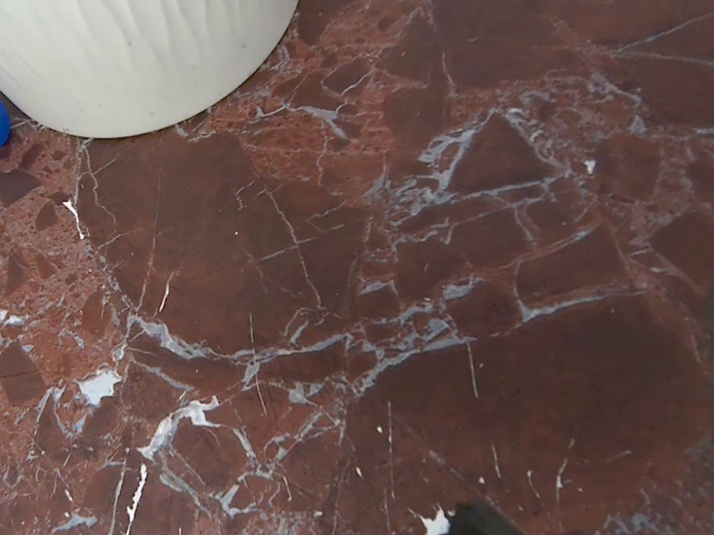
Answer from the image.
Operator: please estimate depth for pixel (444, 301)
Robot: 27.0 cm
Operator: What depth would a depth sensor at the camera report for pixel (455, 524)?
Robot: 10.6 cm
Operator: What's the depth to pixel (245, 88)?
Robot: 30.3 cm
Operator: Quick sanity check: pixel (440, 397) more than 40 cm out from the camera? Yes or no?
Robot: no
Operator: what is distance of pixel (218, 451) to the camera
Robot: 24.3 cm
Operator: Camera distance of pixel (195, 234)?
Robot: 27.4 cm
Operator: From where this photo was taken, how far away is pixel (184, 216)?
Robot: 27.7 cm
